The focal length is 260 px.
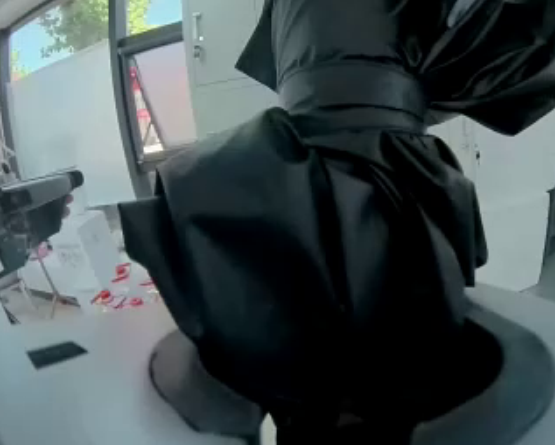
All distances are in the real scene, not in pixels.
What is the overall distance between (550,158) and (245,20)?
1.47 metres

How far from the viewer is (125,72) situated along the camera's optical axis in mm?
1751

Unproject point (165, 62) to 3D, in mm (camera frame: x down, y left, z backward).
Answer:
(-1094, 886, -1703)

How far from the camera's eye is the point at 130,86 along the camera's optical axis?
181.9 cm

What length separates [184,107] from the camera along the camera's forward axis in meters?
1.83

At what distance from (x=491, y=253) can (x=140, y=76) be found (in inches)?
98.84

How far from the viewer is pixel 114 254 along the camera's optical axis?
192.6 cm

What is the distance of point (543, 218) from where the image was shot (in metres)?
0.88

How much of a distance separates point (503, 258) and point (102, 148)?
2.74 meters

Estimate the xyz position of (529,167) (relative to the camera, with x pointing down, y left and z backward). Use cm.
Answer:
(-16.3, -106.7, -79.9)

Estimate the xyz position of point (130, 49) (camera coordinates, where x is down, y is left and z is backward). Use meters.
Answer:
(-1.158, 1.168, -1.641)

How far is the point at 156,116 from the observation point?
6.259 ft

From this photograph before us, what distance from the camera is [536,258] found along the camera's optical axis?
97.3 cm

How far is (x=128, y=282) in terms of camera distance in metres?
1.73

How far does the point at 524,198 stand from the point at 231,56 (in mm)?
1402

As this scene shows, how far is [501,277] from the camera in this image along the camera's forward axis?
103.9 centimetres
